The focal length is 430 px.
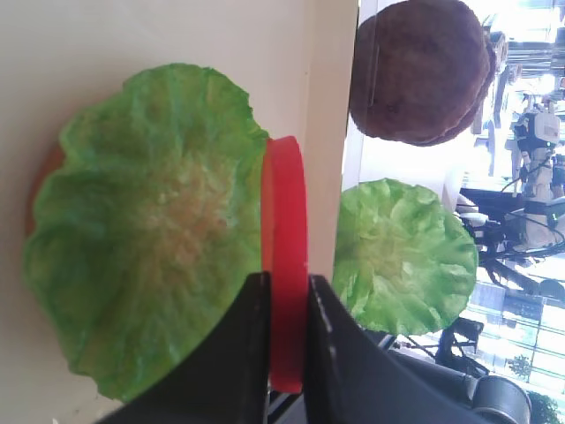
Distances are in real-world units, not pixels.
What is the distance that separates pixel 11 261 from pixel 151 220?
4.3cm

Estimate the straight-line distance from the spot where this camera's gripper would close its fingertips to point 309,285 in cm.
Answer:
1.5

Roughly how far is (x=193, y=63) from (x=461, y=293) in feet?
0.770

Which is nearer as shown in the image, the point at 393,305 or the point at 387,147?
the point at 393,305

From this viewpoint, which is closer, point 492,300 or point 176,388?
point 176,388

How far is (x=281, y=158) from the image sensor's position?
0.110 meters

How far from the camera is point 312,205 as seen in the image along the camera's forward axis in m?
0.282

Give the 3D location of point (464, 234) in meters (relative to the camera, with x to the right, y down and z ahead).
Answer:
(0.124, 0.029, 0.298)

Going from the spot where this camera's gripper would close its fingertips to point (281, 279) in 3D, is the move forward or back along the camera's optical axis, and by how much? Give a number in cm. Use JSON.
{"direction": "back", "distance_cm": 2.1}

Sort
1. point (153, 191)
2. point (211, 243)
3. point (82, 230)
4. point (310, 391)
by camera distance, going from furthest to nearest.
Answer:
point (211, 243) → point (153, 191) → point (82, 230) → point (310, 391)

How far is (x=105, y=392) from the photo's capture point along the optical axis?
142mm

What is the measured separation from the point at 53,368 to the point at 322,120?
19.2 centimetres

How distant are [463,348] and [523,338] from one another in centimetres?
46.1

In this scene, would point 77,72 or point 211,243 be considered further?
point 211,243

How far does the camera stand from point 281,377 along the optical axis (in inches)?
3.98

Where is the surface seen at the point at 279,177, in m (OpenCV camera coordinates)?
(-0.001, -0.004, 0.107)

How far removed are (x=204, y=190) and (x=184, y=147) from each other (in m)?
0.020

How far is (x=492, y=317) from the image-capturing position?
361.9 cm

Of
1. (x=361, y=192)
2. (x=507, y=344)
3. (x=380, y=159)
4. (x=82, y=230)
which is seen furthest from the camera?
(x=507, y=344)

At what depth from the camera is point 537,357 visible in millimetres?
3464

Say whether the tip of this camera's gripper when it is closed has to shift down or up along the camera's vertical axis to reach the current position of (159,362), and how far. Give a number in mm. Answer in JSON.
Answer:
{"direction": "down", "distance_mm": 35}

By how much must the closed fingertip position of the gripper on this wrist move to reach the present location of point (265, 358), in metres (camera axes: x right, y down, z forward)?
(-0.005, 0.008, -0.026)

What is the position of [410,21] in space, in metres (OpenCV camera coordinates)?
(0.078, -0.104, 0.266)

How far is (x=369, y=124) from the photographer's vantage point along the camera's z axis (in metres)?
0.290

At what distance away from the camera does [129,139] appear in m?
0.140

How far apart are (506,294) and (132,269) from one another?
3908 mm

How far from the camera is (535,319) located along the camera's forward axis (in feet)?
11.184
